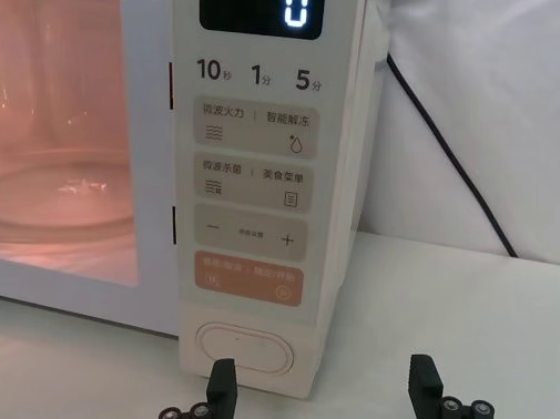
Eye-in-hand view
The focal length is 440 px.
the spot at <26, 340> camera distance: 29.9 cm
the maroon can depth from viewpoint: can't see any maroon can
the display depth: 17.8 cm
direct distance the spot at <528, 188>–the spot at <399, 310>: 20.5 cm
